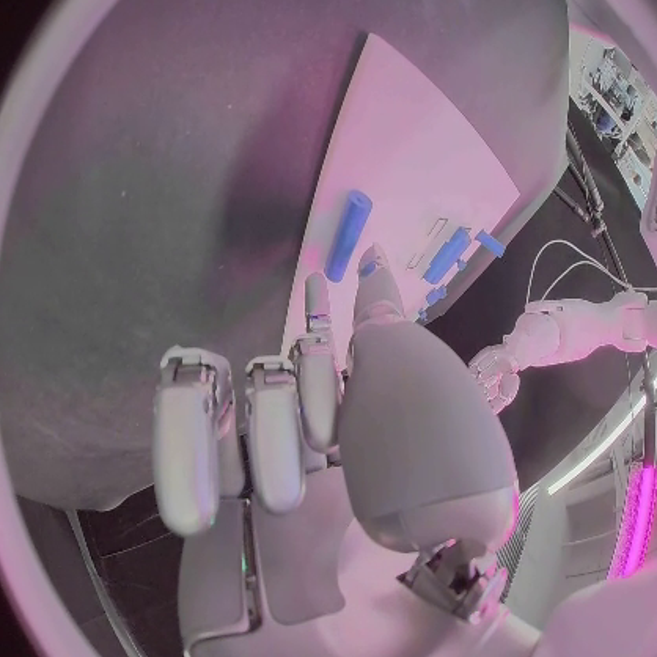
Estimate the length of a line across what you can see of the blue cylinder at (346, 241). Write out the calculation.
Real size ≈ 5.0 cm
Opposite edges: (334, 282), (362, 192)
Size in the image = √((362 − 334)² + (282 − 192)²) = 94 px
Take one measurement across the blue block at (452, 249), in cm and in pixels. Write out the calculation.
Real size ≈ 6.4 cm
Opposite edges: (429, 282), (467, 229)
Size in the image = √((467 − 429)² + (282 − 229)²) = 65 px
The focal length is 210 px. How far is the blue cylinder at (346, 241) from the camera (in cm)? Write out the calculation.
Depth = focal length × real size / size in the image = 210 × 5.0 / 94 = 11.2 cm
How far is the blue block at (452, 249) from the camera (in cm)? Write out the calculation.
Depth = focal length × real size / size in the image = 210 × 6.4 / 65 = 20.7 cm
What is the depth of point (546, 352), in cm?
34.1
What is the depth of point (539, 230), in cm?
55.2
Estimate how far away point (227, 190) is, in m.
0.067
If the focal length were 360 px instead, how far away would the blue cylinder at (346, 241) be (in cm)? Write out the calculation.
Depth = focal length × real size / size in the image = 360 × 5.0 / 94 = 19.1 cm
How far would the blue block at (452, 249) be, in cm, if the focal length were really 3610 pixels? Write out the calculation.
Depth = focal length × real size / size in the image = 3610 × 6.4 / 65 = 355.4 cm
